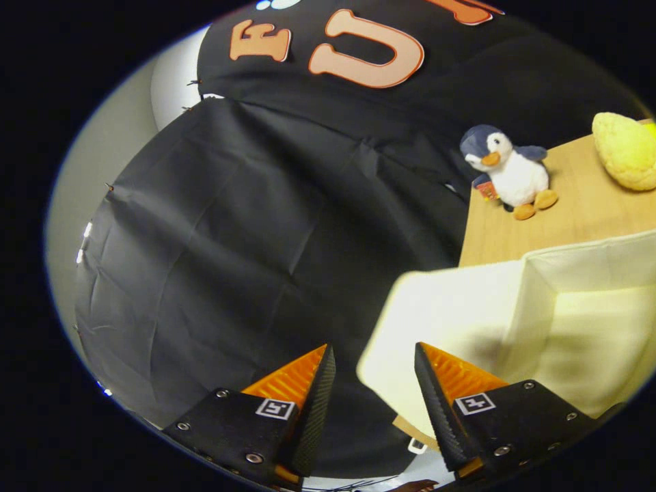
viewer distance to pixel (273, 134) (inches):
31.3
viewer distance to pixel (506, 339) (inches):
5.3
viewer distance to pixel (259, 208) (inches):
29.8
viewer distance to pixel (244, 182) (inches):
30.4
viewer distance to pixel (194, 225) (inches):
27.2
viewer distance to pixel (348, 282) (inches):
29.2
